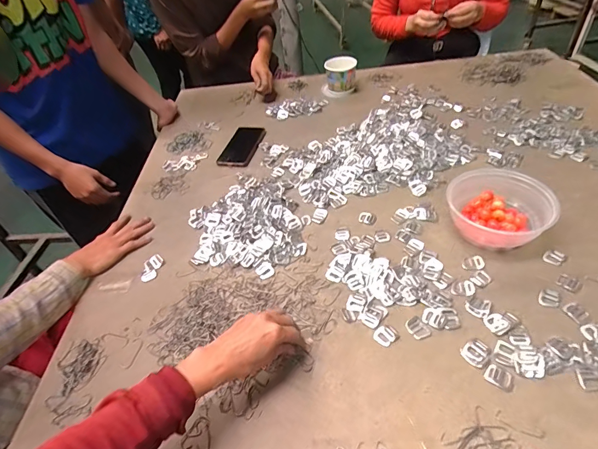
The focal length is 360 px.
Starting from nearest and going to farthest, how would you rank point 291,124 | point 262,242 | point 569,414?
point 569,414 < point 262,242 < point 291,124

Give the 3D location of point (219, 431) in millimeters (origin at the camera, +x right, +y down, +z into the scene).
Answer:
(-100, 259, 453)

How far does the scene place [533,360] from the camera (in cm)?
46.8

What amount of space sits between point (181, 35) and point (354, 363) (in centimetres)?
125.2

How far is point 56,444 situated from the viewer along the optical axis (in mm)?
309

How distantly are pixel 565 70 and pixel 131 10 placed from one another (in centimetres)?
242.2

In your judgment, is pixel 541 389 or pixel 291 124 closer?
pixel 541 389

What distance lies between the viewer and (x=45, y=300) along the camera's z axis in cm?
56.4

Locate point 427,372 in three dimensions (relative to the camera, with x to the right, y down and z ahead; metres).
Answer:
(0.169, 0.195, 0.477)

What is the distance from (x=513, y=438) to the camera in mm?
415

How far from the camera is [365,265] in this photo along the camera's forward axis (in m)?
0.611

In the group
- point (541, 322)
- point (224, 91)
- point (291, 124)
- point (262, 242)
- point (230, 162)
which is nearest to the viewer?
point (541, 322)

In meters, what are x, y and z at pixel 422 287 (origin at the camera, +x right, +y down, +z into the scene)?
(0.192, 0.099, 0.566)

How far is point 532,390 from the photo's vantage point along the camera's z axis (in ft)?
1.466

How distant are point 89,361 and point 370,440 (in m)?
0.414

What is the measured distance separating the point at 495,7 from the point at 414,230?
1061 mm

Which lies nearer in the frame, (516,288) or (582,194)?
(516,288)

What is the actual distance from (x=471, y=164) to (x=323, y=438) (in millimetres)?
639

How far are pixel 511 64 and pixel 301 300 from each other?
1.091 meters

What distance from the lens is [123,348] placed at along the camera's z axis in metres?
0.550

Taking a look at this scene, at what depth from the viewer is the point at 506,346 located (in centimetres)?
48.8

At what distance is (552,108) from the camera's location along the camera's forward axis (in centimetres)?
94.3

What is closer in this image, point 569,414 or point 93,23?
point 569,414
